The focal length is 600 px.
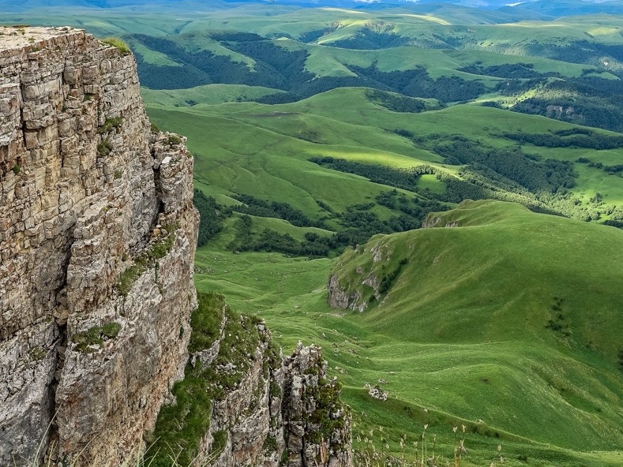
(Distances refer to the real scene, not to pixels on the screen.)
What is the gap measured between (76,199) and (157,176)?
11.5m

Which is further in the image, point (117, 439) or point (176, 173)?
point (176, 173)

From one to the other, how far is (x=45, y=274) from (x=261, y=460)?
26.1 m

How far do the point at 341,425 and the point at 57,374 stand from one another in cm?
2986

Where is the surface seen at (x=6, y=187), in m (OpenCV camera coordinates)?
(-15.05, -2.27, 28.58)

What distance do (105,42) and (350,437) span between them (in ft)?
131

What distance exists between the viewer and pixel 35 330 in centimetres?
3181

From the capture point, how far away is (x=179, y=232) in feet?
150

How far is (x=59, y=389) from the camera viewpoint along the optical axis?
105 feet

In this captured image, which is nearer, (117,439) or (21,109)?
(21,109)

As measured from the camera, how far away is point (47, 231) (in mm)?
31582

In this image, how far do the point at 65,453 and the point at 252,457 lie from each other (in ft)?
60.5

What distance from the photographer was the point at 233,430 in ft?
151

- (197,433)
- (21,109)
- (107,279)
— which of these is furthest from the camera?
(197,433)

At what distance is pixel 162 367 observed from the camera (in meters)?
42.1

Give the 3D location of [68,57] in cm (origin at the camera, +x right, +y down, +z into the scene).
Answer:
(-1370, -985, 3293)

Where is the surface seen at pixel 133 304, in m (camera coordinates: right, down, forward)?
(-11.50, 4.62, 37.76)

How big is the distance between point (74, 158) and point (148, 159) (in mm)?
10873

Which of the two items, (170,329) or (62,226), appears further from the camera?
(170,329)

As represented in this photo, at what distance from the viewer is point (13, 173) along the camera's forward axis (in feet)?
94.8

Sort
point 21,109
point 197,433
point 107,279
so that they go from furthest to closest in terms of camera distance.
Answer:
point 197,433, point 107,279, point 21,109

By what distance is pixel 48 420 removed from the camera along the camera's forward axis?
3249 cm

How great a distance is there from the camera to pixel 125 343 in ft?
119
